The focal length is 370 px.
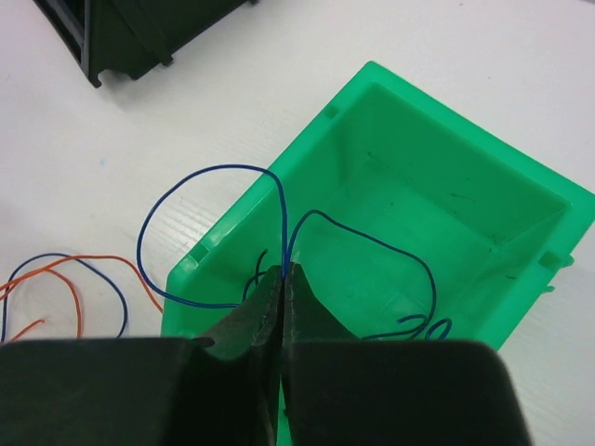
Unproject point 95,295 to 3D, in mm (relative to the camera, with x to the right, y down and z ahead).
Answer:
(-138, 48, 246)

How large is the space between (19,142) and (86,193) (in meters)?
0.086

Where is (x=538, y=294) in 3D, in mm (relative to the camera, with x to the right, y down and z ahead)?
(92, 26, 140)

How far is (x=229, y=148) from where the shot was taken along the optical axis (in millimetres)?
268

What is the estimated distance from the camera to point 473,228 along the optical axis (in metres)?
0.220

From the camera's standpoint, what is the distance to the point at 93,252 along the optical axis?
257mm

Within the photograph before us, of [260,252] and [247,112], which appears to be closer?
[260,252]

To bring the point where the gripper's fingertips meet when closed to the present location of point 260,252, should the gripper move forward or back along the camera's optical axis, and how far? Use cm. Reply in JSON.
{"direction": "forward", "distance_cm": 5.2}

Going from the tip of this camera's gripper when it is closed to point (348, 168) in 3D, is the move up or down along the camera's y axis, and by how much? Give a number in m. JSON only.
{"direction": "up", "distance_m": 0.055}

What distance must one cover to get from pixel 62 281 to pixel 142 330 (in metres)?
0.073

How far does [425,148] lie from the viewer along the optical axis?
190mm

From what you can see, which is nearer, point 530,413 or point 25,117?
point 530,413

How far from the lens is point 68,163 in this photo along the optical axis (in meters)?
0.284

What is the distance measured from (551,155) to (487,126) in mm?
43

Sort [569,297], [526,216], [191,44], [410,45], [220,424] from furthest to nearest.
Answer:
[191,44] → [410,45] → [569,297] → [526,216] → [220,424]

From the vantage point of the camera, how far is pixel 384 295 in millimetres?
218

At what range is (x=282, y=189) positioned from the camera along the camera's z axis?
170 mm

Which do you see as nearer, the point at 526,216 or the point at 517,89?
the point at 526,216

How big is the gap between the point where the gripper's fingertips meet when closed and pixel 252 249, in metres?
0.046

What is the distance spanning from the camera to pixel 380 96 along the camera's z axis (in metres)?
0.181

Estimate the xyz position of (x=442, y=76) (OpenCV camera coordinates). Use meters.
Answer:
(0.103, -0.107, 0.261)

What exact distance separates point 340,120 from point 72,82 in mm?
262

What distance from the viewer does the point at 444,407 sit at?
30 millimetres

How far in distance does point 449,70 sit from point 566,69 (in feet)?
0.251

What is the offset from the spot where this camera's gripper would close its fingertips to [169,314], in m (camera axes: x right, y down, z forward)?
(-0.052, 0.020, 0.013)

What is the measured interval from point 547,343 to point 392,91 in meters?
0.160

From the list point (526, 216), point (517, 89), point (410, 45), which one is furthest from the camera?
point (410, 45)
